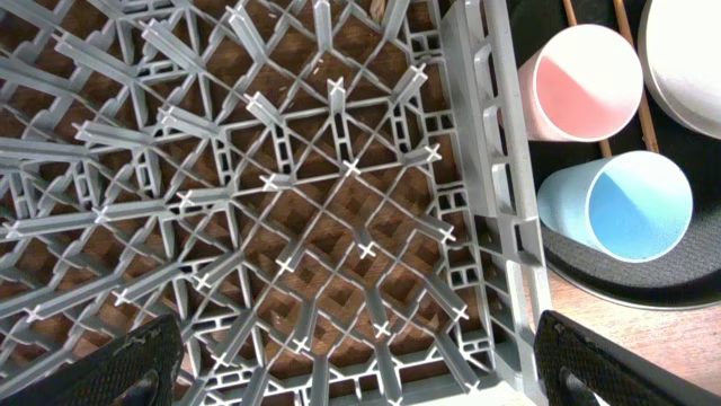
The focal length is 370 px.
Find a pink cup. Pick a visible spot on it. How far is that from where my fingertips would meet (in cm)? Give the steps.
Where the fingertips would meet: pixel (357, 333), depth ≈ 9.5 cm
Pink cup: pixel (581, 74), depth ≈ 25.8 cm
Ahead = object depth − fingertip depth = 25.8 − 9.5 = 16.3 cm
Right of the fingertips ≈ 15.8 cm
Down from the fingertips ≈ -12.5 cm
Distance = √(ahead² + right² + down²) = √(16.3² + 15.8² + (-12.5)²) = 25.9 cm
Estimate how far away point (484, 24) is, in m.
0.272
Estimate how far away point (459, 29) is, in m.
0.272
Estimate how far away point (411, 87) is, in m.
0.259
